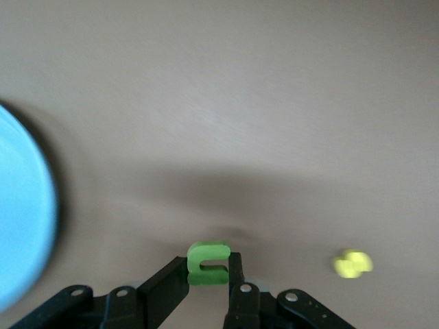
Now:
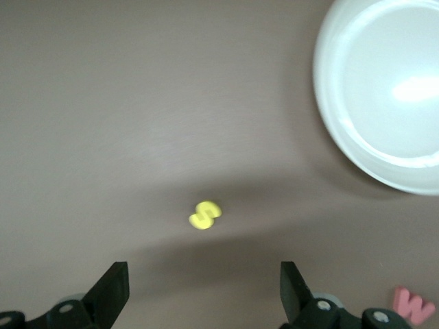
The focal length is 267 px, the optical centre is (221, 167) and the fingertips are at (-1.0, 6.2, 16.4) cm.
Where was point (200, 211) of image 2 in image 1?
[350, 259]
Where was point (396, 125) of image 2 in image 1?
out of view
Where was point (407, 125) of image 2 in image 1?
out of view
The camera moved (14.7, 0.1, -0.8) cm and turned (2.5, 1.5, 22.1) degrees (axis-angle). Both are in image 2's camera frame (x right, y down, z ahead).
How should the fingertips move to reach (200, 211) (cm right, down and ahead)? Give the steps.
In image 1: (350, 259)
Lens distortion: small
Corrected for the turn = (350, 259) rotated by (-2.5, -1.5, -22.1) degrees = (370, 216)
Parallax in x = 370 − 200 = 170 px
Pixels from centre = 370 − 221 = 149 px
Depth = (focal length × move right − pixels from centre × move ahead) ÷ parallax = (267 × 14.7 − 149 × (-0.8)) ÷ 170 = (3924.9 − (-119.2)) ÷ 170 = 4044.1 ÷ 170 = 23.8 cm
Right of the camera = (x − centre x) × depth ÷ focal length = (200 − 221) × 23.8 ÷ 267 = -1.9 cm
Down from the camera = (y − centre y) × depth ÷ focal length = (211 − 167) × 23.8 ÷ 267 = 3.9 cm
Offset = (right, down, depth) − fingertips = (-1.9, 3.9, 23.8) − (-1.0, 6.2, 16.4) = (-0.9, -2.3, 7.4) cm
Would closing now pinch that exact spot? no
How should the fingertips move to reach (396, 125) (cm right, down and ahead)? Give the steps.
In image 1: out of view, so can't triangulate
Depth ≈ 23.8 cm
Right of the camera ≈ 15.8 cm
Down from the camera ≈ -3.8 cm
Offset = (right, down, depth) − fingertips = (15.8, -3.8, 23.8) − (-1.0, 6.2, 16.4) = (16.8, -10.0, 7.4) cm
Would closing now pinch that exact spot? no
